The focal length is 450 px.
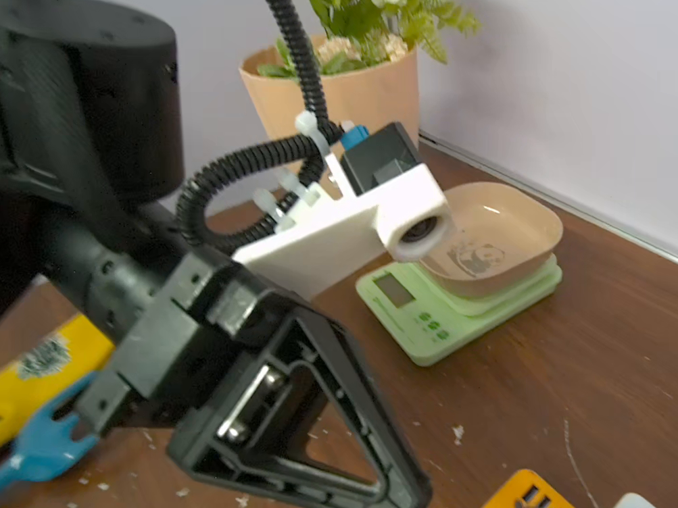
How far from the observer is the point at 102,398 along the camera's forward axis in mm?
168

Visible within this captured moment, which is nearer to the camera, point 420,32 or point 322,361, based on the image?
point 322,361

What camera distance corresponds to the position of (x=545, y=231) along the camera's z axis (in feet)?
1.393

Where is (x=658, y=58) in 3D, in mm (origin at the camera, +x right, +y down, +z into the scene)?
(315, -183, 404)

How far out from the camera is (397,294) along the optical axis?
46.0 centimetres

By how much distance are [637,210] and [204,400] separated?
51.0 cm

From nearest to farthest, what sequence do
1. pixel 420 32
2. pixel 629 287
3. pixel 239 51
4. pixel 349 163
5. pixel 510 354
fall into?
1. pixel 349 163
2. pixel 510 354
3. pixel 629 287
4. pixel 420 32
5. pixel 239 51

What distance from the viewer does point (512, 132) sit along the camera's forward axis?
0.627m

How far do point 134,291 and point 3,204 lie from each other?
2.38 inches

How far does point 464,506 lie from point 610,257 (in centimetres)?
32.4

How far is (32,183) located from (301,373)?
0.123 meters

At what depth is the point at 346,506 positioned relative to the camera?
16.3cm

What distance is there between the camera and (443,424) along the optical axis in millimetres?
353

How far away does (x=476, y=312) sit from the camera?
397mm

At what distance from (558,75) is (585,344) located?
0.317 metres

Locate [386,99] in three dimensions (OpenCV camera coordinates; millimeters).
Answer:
(58, -156, 508)

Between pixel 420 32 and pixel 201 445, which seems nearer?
pixel 201 445

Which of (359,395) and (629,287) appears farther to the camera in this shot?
(629,287)

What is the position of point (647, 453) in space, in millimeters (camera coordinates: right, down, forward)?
(228, 139, 288)

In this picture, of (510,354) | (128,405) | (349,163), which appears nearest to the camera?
(128,405)

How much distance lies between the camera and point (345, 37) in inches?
21.03

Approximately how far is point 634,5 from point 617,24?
24 millimetres

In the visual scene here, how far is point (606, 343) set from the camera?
1.232 ft
